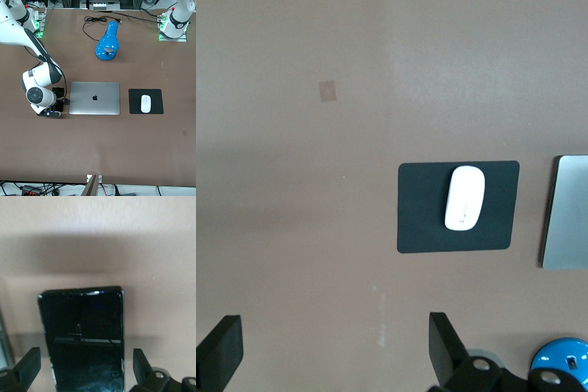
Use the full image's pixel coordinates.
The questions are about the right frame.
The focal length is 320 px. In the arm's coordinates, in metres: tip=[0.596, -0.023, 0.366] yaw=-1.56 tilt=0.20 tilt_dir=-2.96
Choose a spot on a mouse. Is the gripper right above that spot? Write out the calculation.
Mouse: at (464, 197)
Where the gripper would land: (342, 173)
Gap right in the picture ≈ 0.202 m
Gap up in the picture ≈ -0.045 m
Picture right, in the arm's axes = (cos(yaw), sin(yaw)) = (cos(-1.56), sin(-1.56)) = (0.011, -1.000)
Picture up, in the arm's axes = (-sin(yaw), cos(yaw)) = (1.000, 0.011)
Move = gap right · picture right + gap up · picture up = 0.202 · (0.011, -1.000) + (-0.045) · (1.000, 0.011) = (-0.043, -0.202) m
New position = tip + move = (0.596, -0.023) + (-0.043, -0.202) = (0.553, -0.225) m
Distance to move = √((-0.043)² + (-0.202)²) = 0.207 m
Lined up (within 0.02 m)? 0.207 ≥ 0.02, so no
